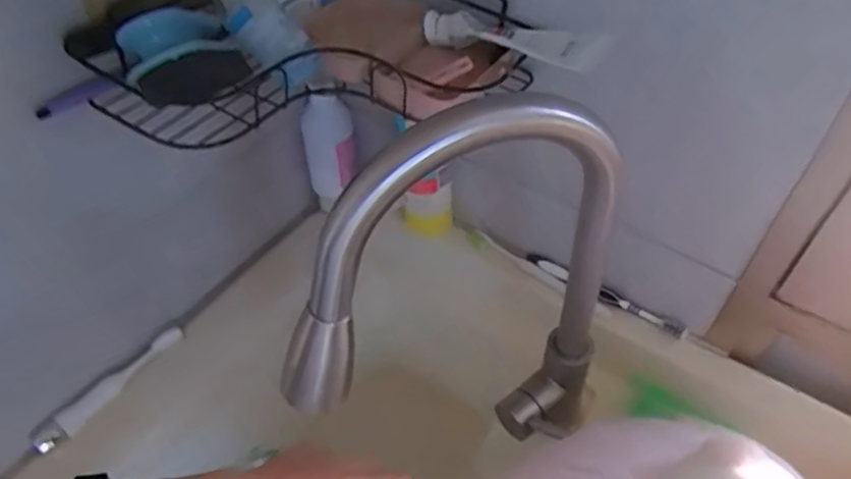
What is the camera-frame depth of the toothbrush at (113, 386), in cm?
67.4
